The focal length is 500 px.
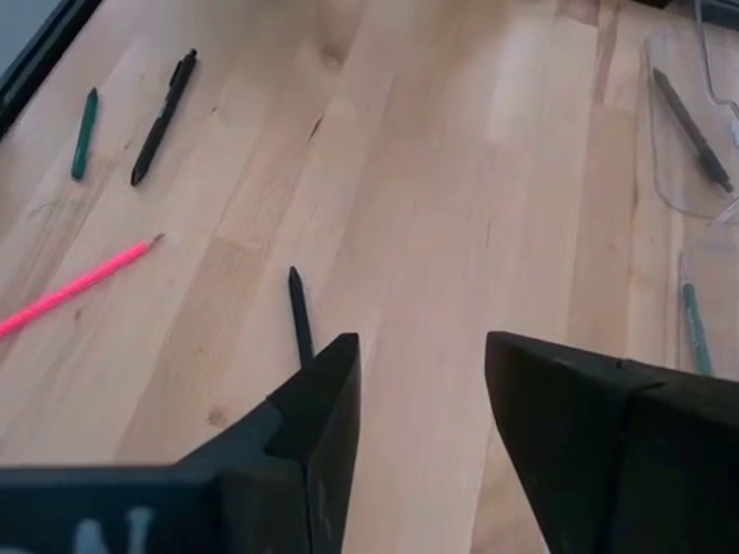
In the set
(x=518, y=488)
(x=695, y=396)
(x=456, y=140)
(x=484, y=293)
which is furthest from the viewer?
(x=456, y=140)

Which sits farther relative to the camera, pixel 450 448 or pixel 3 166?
pixel 3 166

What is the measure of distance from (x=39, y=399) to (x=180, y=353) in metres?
0.09

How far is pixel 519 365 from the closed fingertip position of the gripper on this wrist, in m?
0.02

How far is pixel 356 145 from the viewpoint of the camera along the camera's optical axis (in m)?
0.43

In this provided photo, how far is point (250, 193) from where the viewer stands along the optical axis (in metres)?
0.41

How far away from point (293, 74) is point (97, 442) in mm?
337

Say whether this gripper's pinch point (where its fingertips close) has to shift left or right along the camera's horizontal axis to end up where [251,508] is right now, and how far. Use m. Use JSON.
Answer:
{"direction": "left", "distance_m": 0.023}

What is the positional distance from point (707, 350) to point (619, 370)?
391 mm

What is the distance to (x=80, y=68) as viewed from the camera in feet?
1.44

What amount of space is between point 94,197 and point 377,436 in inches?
11.06

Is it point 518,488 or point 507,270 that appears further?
point 507,270

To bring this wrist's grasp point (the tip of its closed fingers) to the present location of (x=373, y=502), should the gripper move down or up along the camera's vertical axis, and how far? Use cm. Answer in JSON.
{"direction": "down", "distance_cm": 12.8}

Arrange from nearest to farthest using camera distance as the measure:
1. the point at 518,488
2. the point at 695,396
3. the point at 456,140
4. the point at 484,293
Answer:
the point at 695,396
the point at 518,488
the point at 484,293
the point at 456,140

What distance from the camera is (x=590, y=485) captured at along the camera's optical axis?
0.07 metres

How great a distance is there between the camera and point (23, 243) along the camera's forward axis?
371 millimetres

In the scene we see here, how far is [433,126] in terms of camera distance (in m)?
0.45

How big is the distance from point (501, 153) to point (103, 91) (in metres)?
0.35

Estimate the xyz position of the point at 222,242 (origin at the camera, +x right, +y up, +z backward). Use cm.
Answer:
(-11.2, 2.7, -38.6)

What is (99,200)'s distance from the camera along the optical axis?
39.1 centimetres

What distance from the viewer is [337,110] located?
1.463ft

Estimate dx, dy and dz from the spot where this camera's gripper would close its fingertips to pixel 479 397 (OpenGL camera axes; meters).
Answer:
(0.065, -0.068, -0.247)

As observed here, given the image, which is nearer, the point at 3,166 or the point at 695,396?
the point at 695,396

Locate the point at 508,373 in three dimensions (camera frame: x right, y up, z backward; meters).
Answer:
(0.027, -0.019, -0.096)

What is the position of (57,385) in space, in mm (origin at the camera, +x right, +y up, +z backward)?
(-206, -72, -335)

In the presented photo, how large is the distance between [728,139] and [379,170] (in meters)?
0.35

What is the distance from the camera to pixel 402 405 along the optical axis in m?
0.35
